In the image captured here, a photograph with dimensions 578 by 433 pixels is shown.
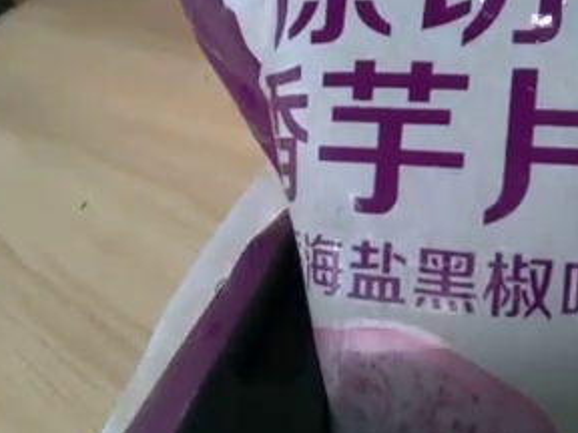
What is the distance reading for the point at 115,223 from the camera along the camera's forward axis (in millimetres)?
530

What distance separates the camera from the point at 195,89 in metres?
0.606

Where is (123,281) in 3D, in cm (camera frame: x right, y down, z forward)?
(-11.1, 4.5, 48.7)

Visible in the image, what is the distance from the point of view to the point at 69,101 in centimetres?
67.2

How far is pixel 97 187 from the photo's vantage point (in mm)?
567

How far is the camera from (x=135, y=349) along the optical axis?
0.442 m

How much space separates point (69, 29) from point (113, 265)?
37.8 cm

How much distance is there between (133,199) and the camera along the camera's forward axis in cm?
54.0

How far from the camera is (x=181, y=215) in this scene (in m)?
0.506

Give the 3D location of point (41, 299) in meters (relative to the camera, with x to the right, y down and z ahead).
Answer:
(-0.170, 0.058, 0.508)

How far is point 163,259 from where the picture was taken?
0.484 m

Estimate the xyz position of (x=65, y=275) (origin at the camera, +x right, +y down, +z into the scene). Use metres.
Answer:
(-0.156, 0.042, 0.514)

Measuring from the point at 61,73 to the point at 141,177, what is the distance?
0.223 m

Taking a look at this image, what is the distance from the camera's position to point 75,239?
53.6 cm
